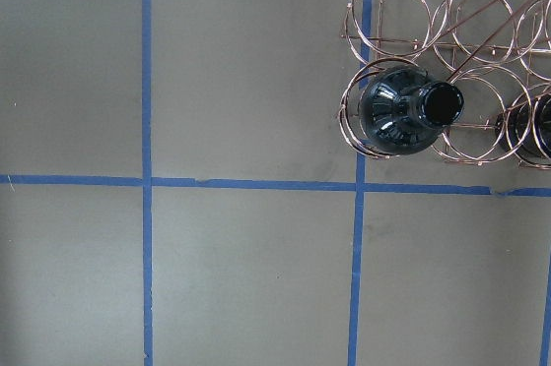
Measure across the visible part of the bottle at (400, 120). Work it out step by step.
Physical size ≈ 6.8 cm
Endpoints: (384, 152), (427, 73)
Size in the image = √((427 - 384)² + (152 - 73)²) = 90 px
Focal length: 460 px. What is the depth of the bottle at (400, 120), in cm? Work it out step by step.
Distance from the camera = focal length × physical size / size in the image = 460 × 6.8 / 90 = 34.8 cm
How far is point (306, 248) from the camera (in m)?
0.534
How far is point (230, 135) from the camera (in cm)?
51.6
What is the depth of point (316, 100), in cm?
51.4
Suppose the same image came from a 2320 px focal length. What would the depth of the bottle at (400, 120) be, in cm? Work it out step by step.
Distance from the camera = focal length × physical size / size in the image = 2320 × 6.8 / 90 = 175.3 cm
